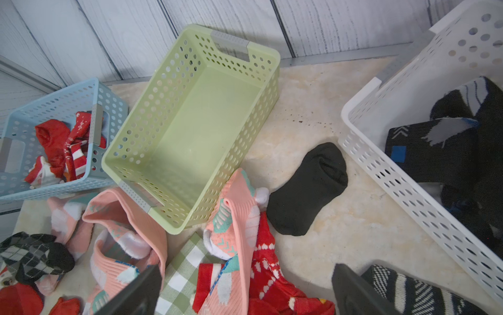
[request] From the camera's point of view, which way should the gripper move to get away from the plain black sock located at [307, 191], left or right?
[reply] Left
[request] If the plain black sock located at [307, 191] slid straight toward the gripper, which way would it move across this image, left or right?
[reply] Left
